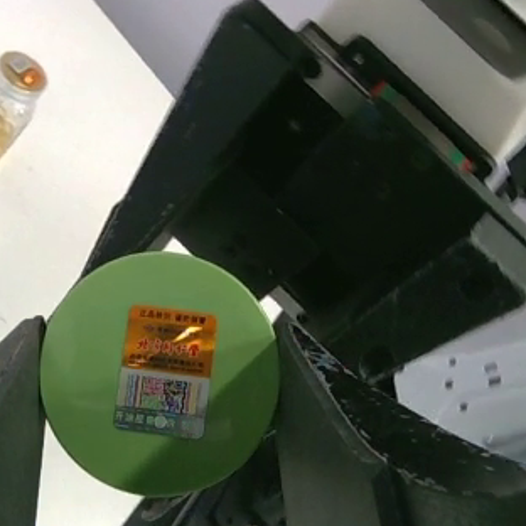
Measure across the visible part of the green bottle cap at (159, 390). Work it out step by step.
Actual size ≈ 4.8 cm
Opposite edges: (159, 253), (159, 496)
Apparent size = 496 - 253 = 243 px
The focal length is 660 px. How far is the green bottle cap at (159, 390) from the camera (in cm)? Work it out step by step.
Distance = focal length × actual size / apparent size = 660 × 4.8 / 243 = 13.0 cm
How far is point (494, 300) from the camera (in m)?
0.153
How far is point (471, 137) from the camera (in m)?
0.162
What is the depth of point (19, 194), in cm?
55.3
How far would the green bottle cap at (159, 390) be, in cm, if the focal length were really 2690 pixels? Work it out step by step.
Distance = focal length × actual size / apparent size = 2690 × 4.8 / 243 = 53.1 cm
